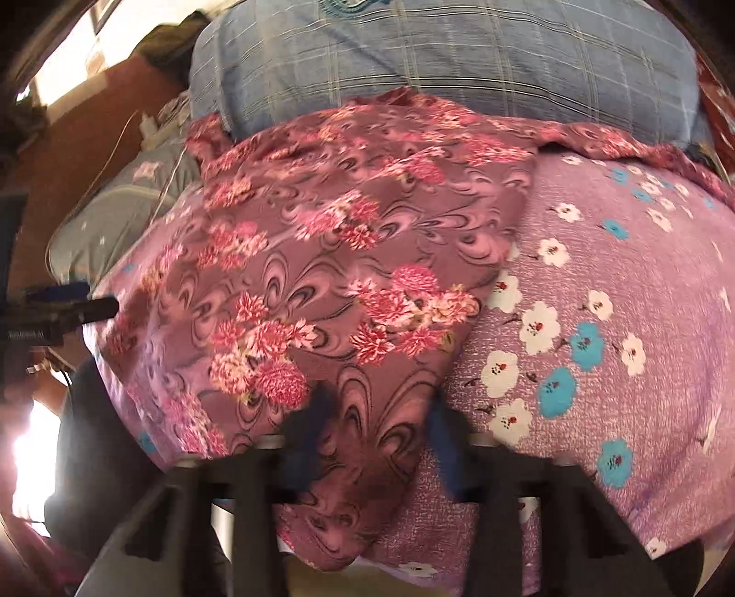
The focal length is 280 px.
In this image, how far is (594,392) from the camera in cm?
9.9

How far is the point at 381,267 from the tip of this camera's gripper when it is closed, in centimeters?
6.9

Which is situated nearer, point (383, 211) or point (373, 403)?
point (373, 403)

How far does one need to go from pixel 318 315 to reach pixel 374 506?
0.101 metres

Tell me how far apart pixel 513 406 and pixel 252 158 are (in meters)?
0.409

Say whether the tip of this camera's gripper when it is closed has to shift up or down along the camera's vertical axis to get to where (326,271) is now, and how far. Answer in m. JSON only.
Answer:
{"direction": "up", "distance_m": 0.061}

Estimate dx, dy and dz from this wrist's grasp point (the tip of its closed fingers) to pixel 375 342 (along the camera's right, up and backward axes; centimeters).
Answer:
(0.0, 2.2, -0.6)

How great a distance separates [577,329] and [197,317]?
23.0 centimetres

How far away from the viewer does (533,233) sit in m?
0.153

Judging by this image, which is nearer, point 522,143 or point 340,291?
point 340,291

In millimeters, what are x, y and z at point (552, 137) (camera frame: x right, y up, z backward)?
(183, 178, -202)

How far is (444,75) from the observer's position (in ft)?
1.112

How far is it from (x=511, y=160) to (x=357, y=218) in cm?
14.5

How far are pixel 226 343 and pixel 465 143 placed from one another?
25.1cm

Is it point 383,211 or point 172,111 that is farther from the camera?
point 172,111

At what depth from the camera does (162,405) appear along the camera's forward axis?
0.531 feet

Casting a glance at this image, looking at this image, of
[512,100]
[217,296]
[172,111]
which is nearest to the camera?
[217,296]

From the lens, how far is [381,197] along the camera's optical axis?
0.612 ft

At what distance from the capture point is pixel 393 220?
176 mm

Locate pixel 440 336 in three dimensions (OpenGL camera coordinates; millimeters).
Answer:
(31, -11, -128)

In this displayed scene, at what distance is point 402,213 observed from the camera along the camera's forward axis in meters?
0.178

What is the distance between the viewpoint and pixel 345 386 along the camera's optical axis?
4.98 inches

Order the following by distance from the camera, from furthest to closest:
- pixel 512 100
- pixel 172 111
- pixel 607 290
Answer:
pixel 172 111 > pixel 512 100 > pixel 607 290

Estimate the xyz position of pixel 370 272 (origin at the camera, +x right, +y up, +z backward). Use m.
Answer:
(-0.001, 0.023, -0.158)

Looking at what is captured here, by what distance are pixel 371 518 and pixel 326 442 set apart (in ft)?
0.140

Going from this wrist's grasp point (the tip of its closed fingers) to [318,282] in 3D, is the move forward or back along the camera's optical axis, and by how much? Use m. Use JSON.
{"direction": "forward", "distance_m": 0.032}

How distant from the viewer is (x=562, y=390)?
10.6 cm
